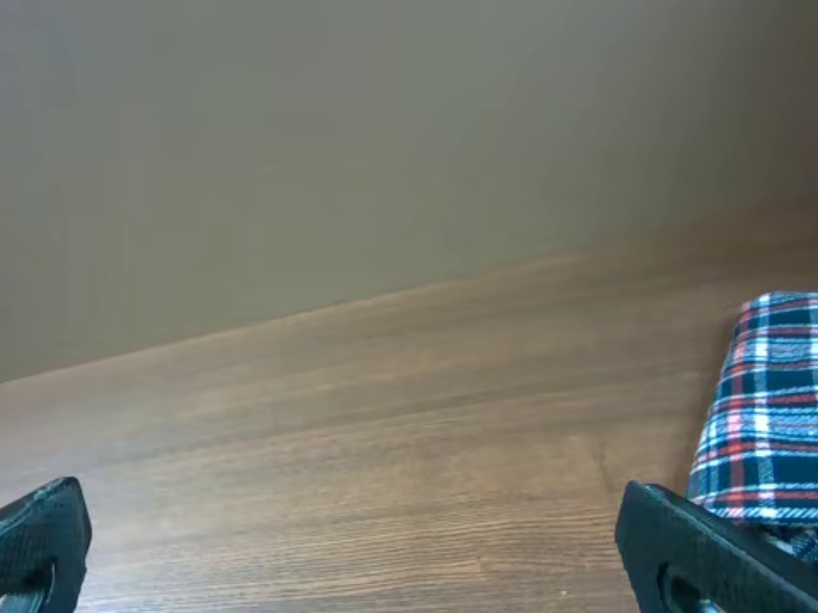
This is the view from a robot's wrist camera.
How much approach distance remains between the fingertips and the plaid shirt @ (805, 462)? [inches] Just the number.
5.1
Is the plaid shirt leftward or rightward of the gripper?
right
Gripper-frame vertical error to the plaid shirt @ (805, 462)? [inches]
3.9 down
